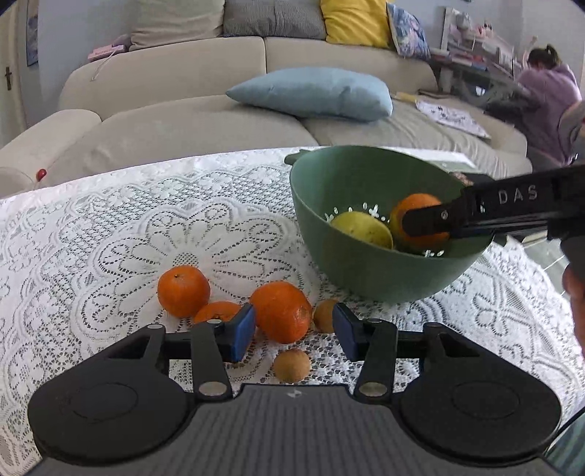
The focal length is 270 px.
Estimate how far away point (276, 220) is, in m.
0.318
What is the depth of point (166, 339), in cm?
8.8
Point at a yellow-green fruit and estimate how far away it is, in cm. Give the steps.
Pixel: (360, 228)
Edges: (337, 215), (393, 240)
Apparent size = sqrt((393 - 337)**2 + (240 - 215)**2) = 61 px
Real size ~ 5.2 cm
Depth = focal length * real size / apparent size = 270 * 5.2 / 61 = 23.0 cm
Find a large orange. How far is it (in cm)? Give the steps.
Pixel: (281, 311)
Edges: (274, 281), (292, 343)
Apparent size = sqrt((292 - 274)**2 + (343 - 281)**2) = 65 px
Real size ~ 4.5 cm
Depth = focal length * real size / apparent size = 270 * 4.5 / 65 = 18.7 cm
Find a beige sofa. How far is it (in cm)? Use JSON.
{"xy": [182, 121], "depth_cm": 60.2}
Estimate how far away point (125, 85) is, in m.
0.843
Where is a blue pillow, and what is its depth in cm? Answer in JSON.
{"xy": [314, 91], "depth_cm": 62.6}
